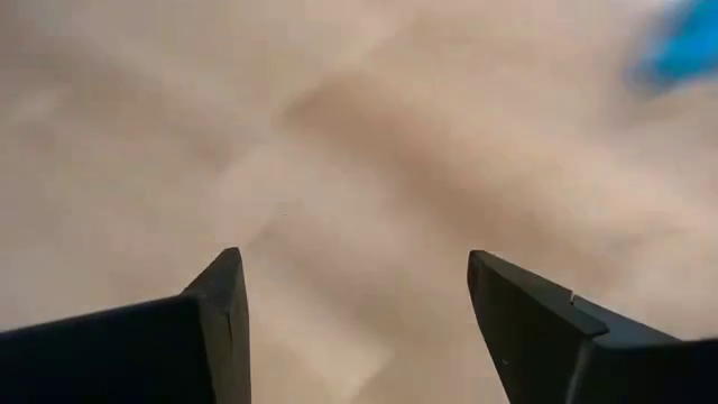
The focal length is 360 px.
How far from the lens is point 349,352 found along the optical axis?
0.287 m

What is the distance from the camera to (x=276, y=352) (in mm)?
300

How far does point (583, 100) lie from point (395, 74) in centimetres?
14.6

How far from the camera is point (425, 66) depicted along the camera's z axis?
0.301 m

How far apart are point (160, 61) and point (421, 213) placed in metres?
0.301

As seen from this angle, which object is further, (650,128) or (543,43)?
(543,43)

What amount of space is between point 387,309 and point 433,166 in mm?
117

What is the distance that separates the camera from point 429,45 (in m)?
0.303

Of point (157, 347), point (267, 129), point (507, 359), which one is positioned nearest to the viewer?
point (157, 347)

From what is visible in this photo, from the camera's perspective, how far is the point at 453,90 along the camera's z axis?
11.56 inches

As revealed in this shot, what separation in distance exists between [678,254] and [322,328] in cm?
25.9

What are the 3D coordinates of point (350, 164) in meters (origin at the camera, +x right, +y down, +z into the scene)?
(-0.013, -0.032, 0.306)

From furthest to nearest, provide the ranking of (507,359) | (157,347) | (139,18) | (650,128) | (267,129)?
(139,18)
(267,129)
(650,128)
(507,359)
(157,347)

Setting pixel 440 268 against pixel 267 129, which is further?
pixel 267 129

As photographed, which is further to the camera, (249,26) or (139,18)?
(139,18)

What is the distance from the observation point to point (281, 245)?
311 mm

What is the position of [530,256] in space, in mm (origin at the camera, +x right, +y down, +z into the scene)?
(119, 39, 266)

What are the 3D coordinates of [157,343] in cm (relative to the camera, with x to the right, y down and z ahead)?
(-2.9, 2.0, 5.1)

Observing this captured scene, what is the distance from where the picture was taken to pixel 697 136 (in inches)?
9.88

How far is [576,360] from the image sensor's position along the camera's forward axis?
6.0 cm

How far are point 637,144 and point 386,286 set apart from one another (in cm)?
21.0

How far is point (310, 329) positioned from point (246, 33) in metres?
0.277

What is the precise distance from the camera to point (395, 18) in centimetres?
31.3
